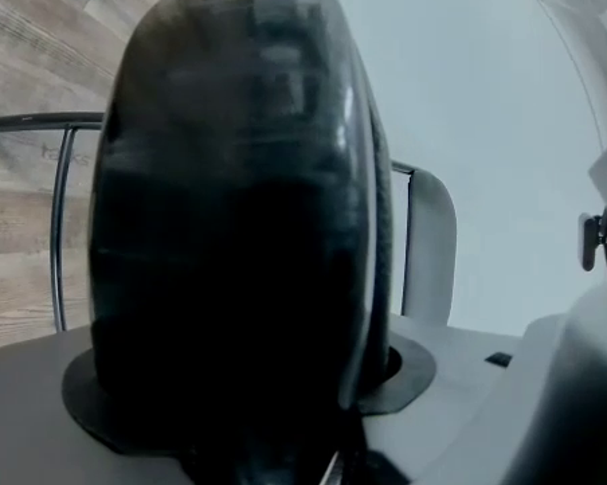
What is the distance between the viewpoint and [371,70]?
525 millimetres

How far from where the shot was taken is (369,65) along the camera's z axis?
52.1cm

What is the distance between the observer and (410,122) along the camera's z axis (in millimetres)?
553

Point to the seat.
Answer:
(226,203)

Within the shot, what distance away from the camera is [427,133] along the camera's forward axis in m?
0.557

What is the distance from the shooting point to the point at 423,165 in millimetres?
572

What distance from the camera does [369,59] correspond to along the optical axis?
1.698 feet

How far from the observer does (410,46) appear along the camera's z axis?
50.8cm
